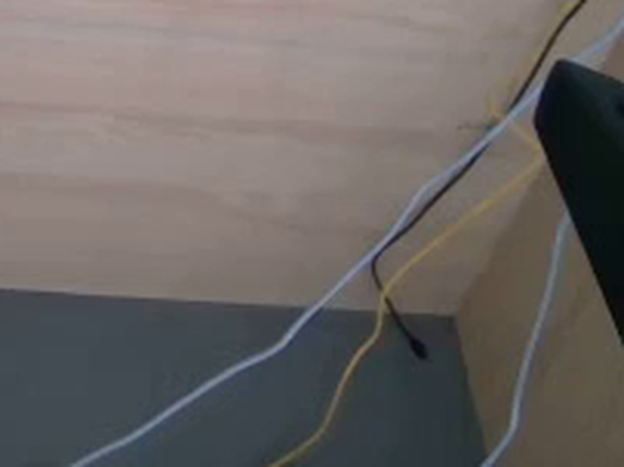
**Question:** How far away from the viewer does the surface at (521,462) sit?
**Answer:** 45.8 inches

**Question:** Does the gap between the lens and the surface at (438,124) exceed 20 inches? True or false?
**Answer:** true

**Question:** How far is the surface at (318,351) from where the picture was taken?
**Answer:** 48.4 inches

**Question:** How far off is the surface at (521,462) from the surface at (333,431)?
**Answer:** 7.5 inches

